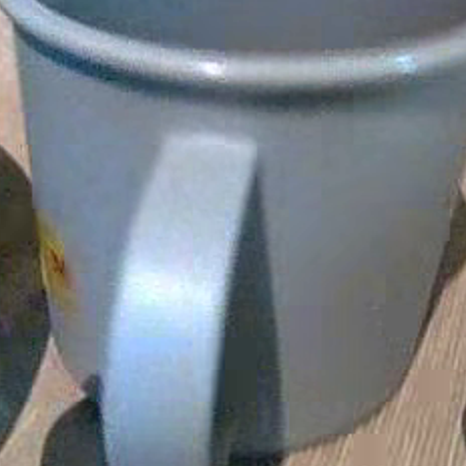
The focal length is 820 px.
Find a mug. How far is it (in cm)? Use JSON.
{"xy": [254, 69], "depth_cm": 9.7}
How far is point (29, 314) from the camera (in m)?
0.169
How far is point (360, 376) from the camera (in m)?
0.140
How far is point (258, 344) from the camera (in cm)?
12.3
